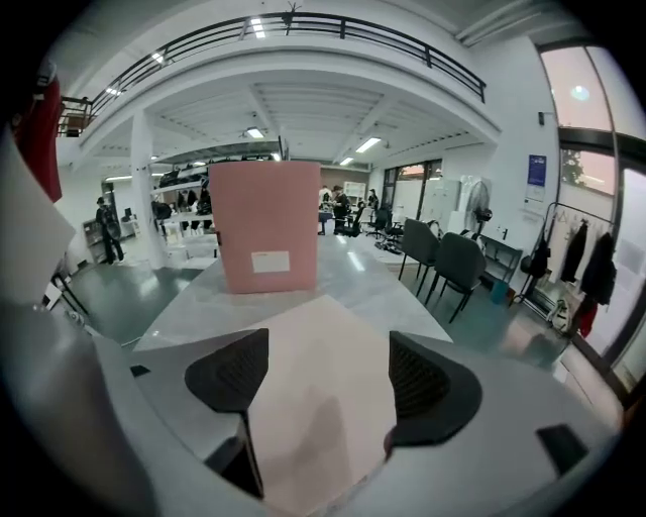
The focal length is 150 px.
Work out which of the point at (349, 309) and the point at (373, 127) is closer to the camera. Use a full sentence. Between the point at (349, 309) and the point at (373, 127), the one closer to the camera is the point at (349, 309).
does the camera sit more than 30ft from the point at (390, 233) nope
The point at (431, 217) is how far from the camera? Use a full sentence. Looking through the camera, the point at (431, 217) is about 9.4ft away.
